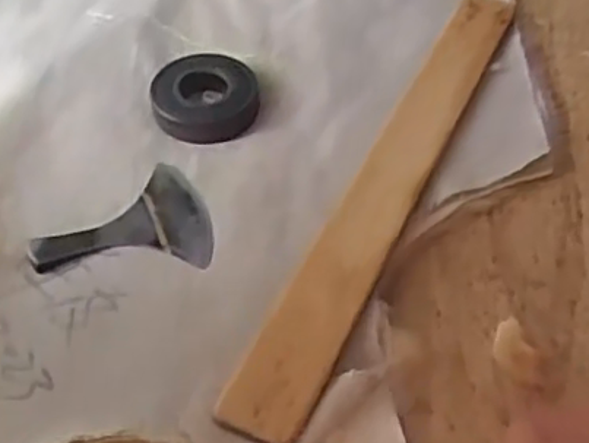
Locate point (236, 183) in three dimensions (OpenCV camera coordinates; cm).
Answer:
(-4.5, -2.9, 64.3)

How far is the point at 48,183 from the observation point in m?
0.628

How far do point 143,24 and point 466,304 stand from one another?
378 millimetres

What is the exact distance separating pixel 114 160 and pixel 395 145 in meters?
0.220

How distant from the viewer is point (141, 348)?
0.542 meters

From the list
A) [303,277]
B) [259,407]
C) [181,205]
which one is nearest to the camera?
[259,407]

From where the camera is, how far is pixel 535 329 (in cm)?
56.7

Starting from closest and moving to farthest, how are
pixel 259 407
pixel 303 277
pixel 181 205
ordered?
pixel 259 407, pixel 303 277, pixel 181 205

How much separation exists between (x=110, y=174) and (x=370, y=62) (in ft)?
0.845

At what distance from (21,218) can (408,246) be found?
0.282 m

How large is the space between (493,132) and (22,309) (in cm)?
38.5

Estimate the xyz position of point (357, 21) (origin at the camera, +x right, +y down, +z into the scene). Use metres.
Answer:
(0.058, -0.186, 0.778)

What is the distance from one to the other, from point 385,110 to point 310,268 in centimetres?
19.9

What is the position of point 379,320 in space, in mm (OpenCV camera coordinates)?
(56, 66, 556)

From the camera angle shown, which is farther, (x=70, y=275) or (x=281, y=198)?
(x=281, y=198)

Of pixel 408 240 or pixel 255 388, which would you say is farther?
pixel 408 240

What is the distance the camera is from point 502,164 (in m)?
0.652

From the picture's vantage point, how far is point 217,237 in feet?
2.011

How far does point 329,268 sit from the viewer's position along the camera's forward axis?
582 mm

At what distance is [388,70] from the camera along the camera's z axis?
0.732 metres

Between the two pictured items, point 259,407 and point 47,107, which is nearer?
point 259,407

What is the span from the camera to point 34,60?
0.721 m

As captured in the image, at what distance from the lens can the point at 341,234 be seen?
0.599 m
